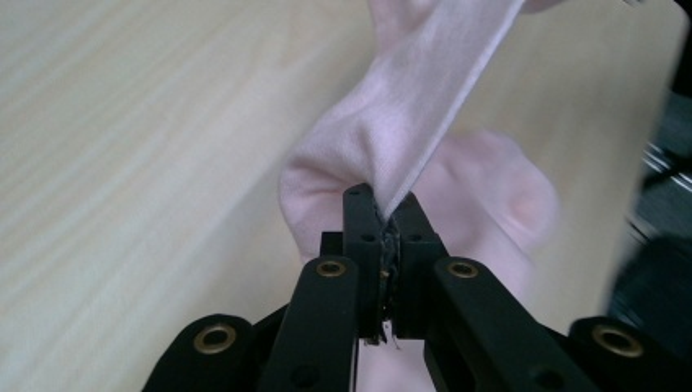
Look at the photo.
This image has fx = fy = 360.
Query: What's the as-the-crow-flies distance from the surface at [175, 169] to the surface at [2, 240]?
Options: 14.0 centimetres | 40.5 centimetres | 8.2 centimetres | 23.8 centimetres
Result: 8.2 centimetres
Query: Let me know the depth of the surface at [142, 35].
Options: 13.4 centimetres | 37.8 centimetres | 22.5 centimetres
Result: 22.5 centimetres
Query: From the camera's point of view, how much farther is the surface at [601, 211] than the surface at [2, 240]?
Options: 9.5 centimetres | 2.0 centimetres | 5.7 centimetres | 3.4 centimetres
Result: 5.7 centimetres
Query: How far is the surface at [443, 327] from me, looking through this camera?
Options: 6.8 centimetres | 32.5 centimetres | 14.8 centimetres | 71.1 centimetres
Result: 6.8 centimetres
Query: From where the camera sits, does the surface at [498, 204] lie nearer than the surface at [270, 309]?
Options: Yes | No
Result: No
